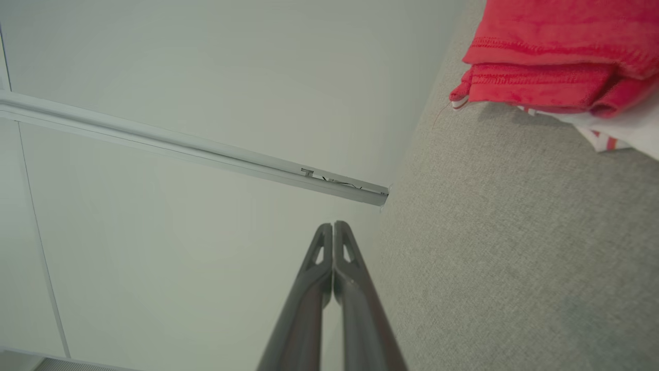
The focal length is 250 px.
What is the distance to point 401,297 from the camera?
273 mm

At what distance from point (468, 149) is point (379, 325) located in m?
0.22

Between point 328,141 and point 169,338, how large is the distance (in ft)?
3.10

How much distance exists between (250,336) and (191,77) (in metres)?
0.88

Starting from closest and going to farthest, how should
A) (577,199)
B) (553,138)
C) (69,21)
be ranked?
1. (577,199)
2. (553,138)
3. (69,21)

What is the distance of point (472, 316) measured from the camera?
17.7cm

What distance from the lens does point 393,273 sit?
30.7 centimetres

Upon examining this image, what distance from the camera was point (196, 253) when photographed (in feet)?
2.63

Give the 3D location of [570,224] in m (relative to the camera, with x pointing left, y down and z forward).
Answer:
(-0.129, 0.010, 0.132)

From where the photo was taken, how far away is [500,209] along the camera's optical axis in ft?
0.59

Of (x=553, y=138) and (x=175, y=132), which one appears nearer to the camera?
(x=553, y=138)

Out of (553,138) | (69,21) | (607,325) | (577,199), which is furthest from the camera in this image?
(69,21)

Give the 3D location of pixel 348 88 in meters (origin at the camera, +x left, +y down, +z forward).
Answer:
(-0.045, -0.290, 0.623)

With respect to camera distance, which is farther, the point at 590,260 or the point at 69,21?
the point at 69,21

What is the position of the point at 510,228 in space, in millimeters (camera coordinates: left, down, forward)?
(-120, 15, 167)

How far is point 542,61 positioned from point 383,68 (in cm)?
53.9

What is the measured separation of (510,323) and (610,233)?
7.2cm

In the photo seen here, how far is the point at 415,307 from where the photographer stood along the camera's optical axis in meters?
0.24

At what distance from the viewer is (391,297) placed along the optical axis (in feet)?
0.97

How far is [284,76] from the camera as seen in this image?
1.997 feet

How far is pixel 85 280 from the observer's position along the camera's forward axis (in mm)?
822

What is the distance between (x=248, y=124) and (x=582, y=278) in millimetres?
674

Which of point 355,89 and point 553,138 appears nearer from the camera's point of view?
point 553,138
